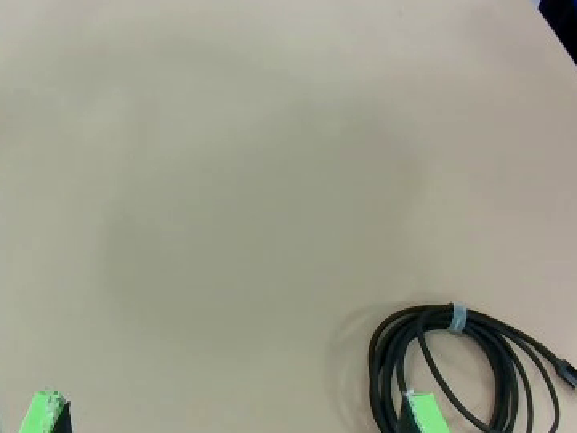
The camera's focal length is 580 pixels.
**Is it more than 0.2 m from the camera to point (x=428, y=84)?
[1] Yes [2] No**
1

